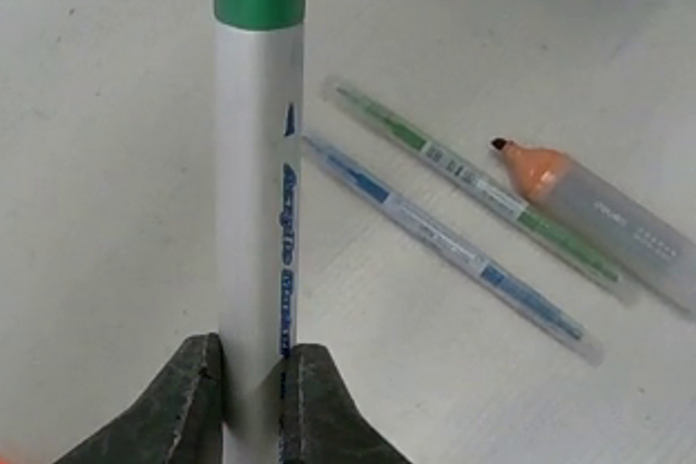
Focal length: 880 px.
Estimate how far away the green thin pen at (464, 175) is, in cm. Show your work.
True size ≈ 15.4 cm
Opposite edges: (326, 81), (635, 292)
Apparent size = sqrt((635 - 326)^2 + (292 - 81)^2) = 374 px
Depth = focal length * true size / apparent size = 880 * 15.4 / 374 = 36.2 cm
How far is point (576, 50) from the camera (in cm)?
37.7
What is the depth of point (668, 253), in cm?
33.8
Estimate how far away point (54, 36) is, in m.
0.397
